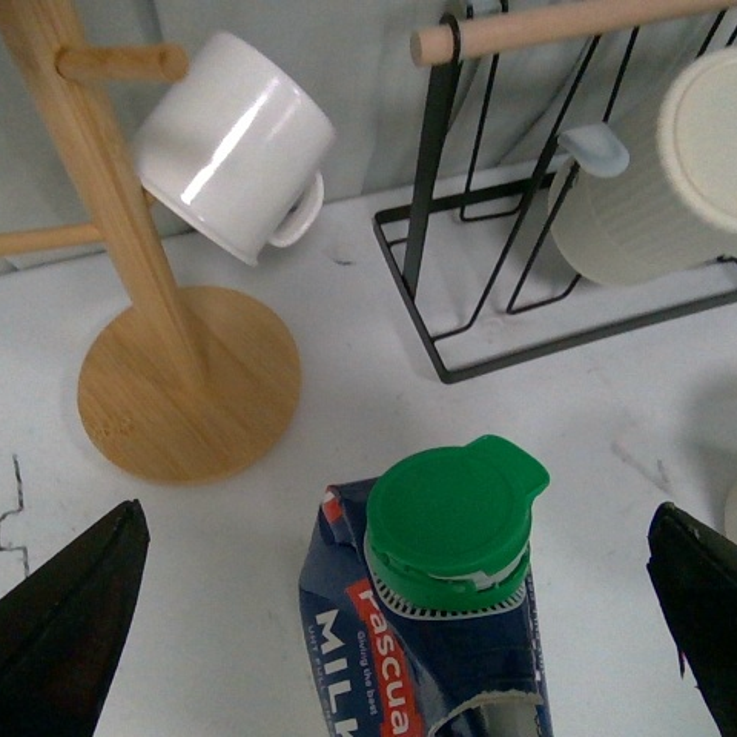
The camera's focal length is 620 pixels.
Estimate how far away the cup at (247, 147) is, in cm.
22.8
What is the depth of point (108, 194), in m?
0.207
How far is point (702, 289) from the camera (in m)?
0.381
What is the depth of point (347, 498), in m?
0.138
